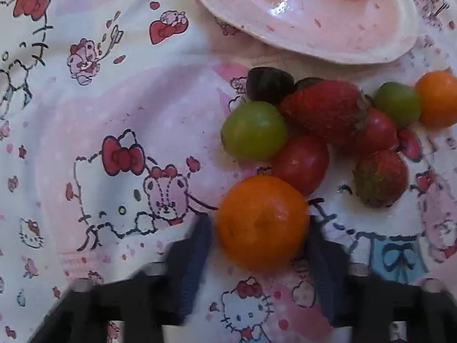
the orange fruit at (262, 222) aperture needed: 0.039 m
proximity winner the orange fruit at (262, 222) vs the cloth at (82, 89): the orange fruit
